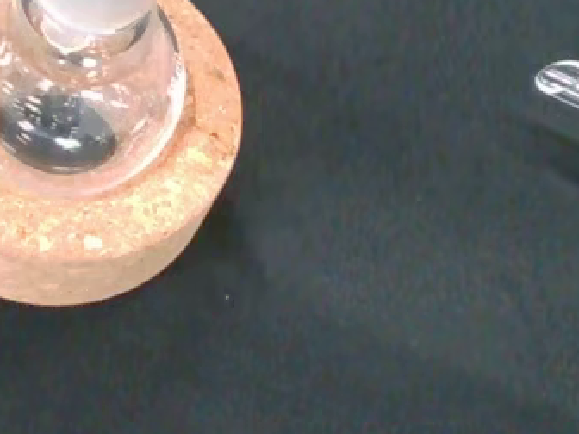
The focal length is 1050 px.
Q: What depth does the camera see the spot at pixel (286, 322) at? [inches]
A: Roughly 9.7 in
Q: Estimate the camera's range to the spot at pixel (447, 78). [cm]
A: Roughly 29.3 cm
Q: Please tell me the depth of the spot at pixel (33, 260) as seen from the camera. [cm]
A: Roughly 20.7 cm
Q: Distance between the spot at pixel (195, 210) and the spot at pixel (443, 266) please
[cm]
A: Roughly 7.6 cm
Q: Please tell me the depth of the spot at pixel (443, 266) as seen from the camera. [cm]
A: Roughly 26.7 cm
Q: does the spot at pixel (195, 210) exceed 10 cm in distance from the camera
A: Yes
